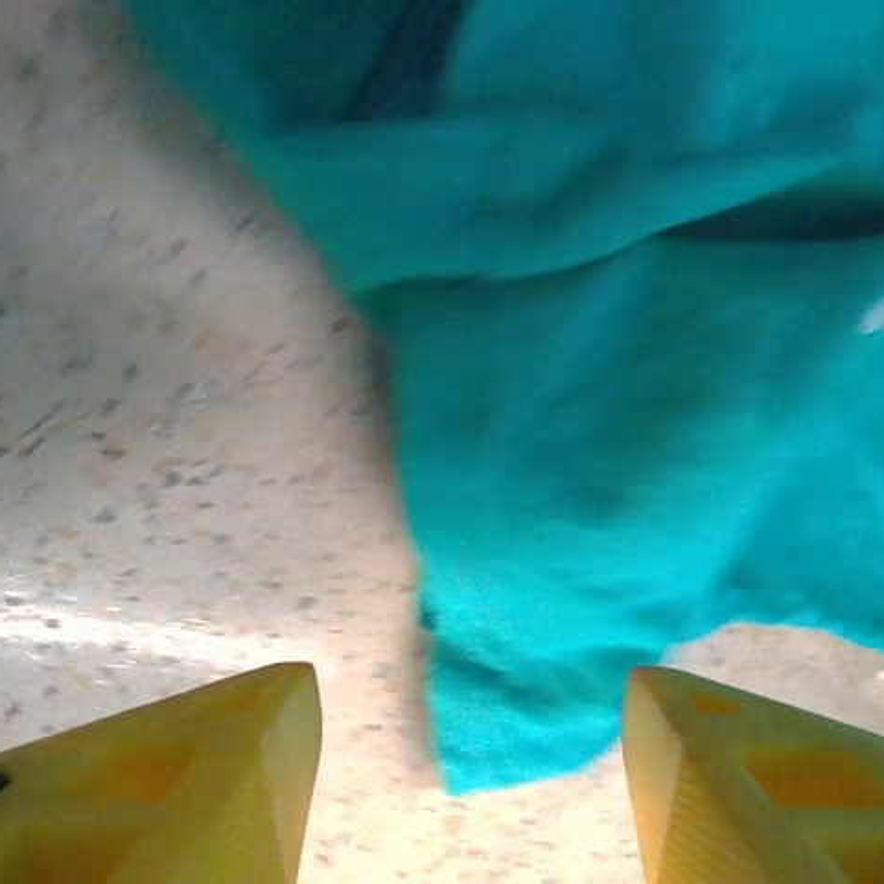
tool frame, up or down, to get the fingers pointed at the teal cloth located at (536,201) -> up
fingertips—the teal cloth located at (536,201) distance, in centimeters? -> 7.4 cm
